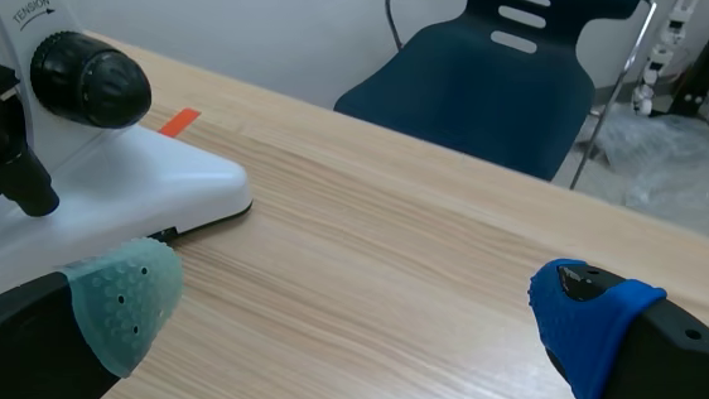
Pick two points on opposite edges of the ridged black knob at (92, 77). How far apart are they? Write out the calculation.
Actual size: about 5.2 cm
Opposite edges: (77, 122), (105, 43)
Apparent size = sqrt((105 - 77)^2 + (122 - 43)^2) = 84 px
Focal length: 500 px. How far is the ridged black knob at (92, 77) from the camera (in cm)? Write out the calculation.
Depth = focal length * actual size / apparent size = 500 * 5.2 / 84 = 31.0 cm
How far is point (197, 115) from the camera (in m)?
0.495
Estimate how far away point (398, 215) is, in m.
0.429
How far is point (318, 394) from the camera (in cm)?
33.2
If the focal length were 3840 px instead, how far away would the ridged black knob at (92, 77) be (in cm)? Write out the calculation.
Depth = focal length * actual size / apparent size = 3840 * 5.2 / 84 = 237.7 cm
